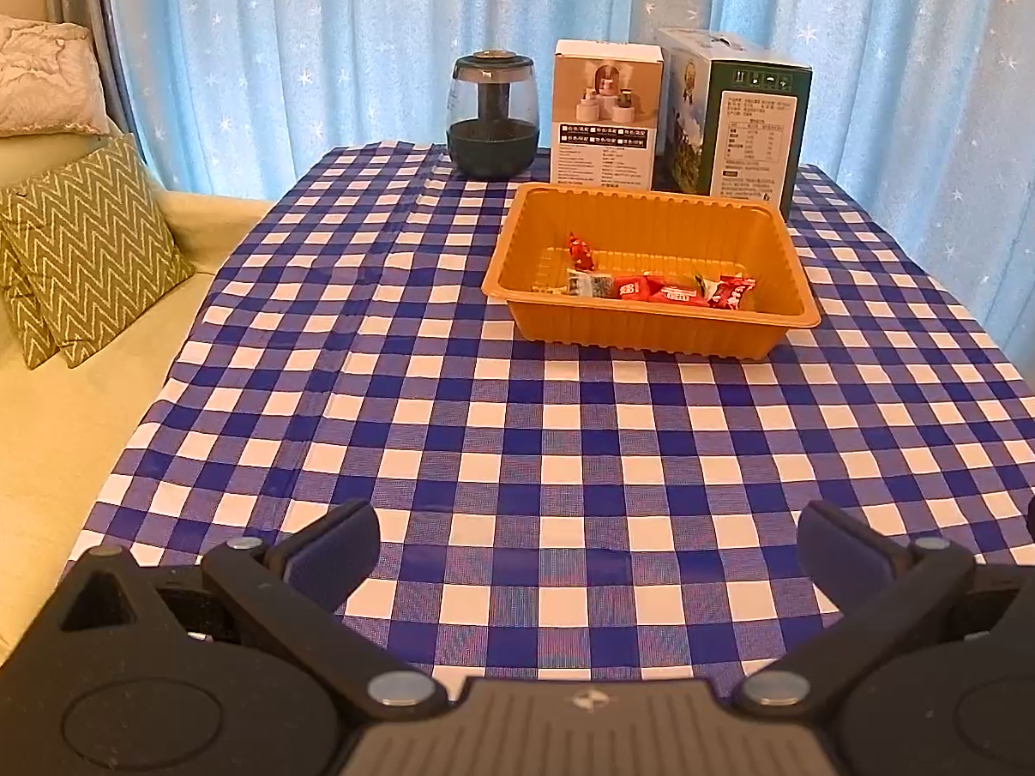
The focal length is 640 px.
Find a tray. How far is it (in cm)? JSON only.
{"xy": [520, 254], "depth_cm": 59.1}
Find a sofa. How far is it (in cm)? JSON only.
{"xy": [49, 407], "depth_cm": 86.6}
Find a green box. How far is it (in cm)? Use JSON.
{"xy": [743, 123], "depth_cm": 70.1}
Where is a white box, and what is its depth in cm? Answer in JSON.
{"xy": [606, 107], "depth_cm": 76.6}
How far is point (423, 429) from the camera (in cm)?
46.6
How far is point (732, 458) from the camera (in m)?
0.461
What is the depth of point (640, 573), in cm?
37.5
